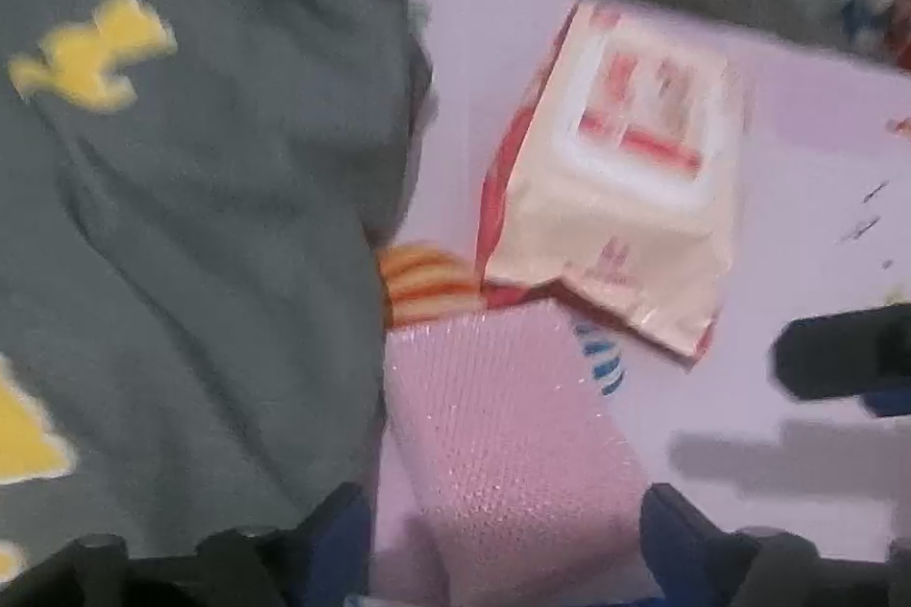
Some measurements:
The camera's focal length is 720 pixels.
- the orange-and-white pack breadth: 0.11m
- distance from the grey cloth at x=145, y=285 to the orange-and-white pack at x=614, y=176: 0.19m
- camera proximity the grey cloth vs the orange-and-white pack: The grey cloth
